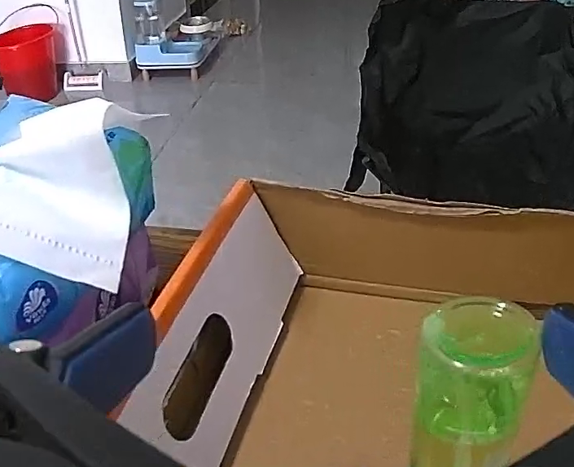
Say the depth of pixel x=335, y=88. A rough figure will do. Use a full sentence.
From the viewpoint of this photo, pixel x=335, y=88 is 2.4 meters away.
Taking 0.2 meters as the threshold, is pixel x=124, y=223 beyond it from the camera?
Yes.
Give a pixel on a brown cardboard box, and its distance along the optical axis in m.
x=518, y=236, 0.3 meters
